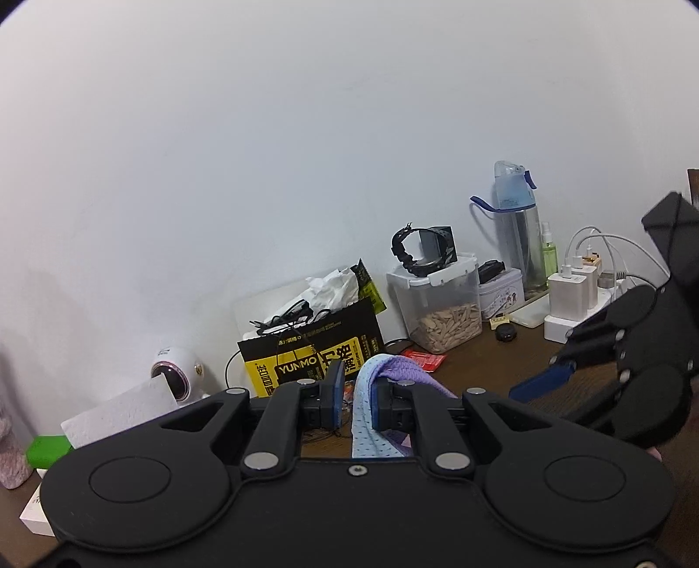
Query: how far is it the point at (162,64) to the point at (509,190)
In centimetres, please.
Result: 61.2
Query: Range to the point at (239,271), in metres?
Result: 0.458
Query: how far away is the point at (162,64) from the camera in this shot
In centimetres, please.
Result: 35.8
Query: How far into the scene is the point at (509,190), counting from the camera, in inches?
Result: 19.2
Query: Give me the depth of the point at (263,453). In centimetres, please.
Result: 6.1
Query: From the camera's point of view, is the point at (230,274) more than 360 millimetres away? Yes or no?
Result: Yes.
